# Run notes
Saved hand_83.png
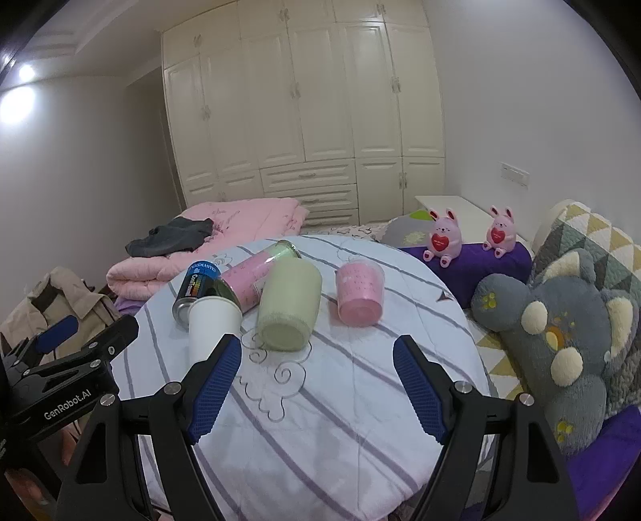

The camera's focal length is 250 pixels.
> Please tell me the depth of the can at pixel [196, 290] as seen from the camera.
The camera is 323 mm from the can at pixel [196, 290].
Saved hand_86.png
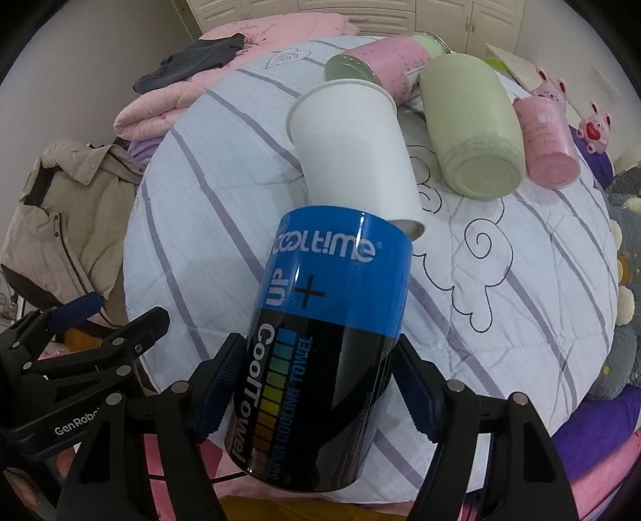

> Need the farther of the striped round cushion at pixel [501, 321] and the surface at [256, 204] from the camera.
The more distant is the surface at [256, 204].
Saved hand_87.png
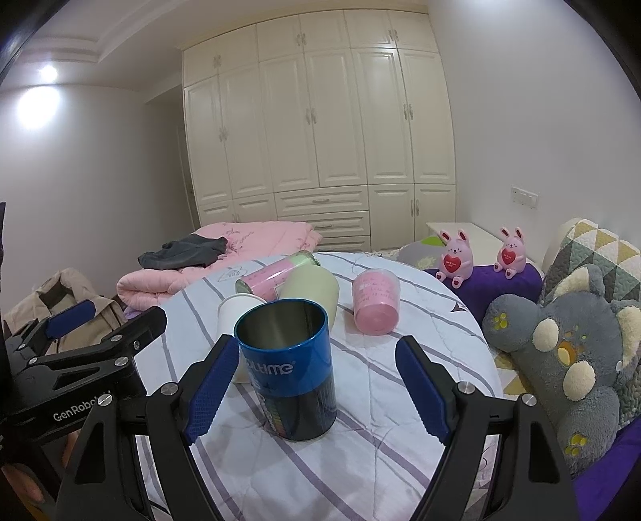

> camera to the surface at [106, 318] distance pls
I'd estimate 656 mm.
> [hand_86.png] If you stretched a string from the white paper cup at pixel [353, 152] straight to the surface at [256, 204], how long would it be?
roughly 87 mm
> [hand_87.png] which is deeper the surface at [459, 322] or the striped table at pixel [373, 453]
Probably the surface at [459, 322].
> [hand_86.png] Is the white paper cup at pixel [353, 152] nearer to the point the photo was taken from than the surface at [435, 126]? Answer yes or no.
yes
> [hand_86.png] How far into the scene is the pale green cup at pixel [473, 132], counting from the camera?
Looks like 103 mm.
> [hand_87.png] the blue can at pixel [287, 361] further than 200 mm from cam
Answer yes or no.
no
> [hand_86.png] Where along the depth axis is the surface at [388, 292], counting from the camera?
Close to 89 mm.
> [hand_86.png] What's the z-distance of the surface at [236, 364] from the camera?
The camera is 94 mm from the surface at [236, 364].
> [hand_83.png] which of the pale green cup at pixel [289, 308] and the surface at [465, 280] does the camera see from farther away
The surface at [465, 280], by depth.
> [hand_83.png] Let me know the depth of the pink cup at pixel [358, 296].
It's roughly 284 mm from the lens.
